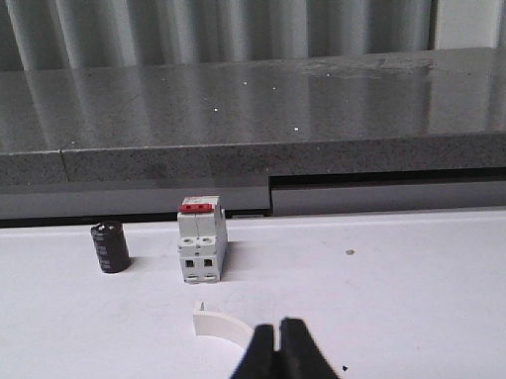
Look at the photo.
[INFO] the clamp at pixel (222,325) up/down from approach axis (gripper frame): 0.14 m down.
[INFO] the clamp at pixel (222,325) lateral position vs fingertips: 0.05 m left.
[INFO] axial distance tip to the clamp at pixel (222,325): 0.24 m.
